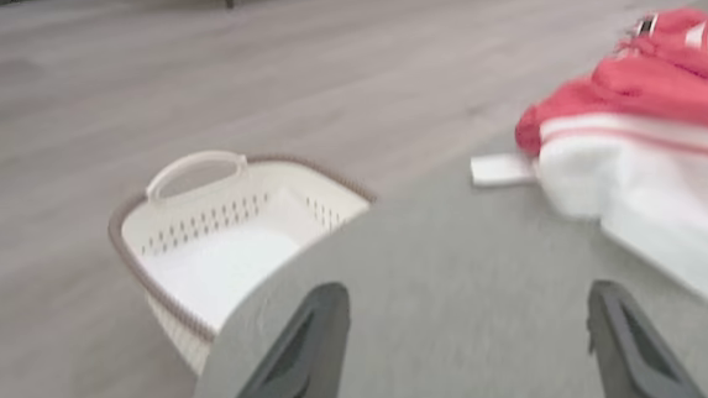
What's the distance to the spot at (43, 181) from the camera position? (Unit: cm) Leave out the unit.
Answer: 102.4
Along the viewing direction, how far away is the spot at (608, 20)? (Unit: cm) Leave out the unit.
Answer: 170.5
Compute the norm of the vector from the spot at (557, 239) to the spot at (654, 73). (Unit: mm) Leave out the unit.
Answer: 100
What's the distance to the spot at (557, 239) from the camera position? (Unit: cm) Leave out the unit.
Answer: 24.8
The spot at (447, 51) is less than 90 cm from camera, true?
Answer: nope
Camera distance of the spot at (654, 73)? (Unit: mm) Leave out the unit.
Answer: 276
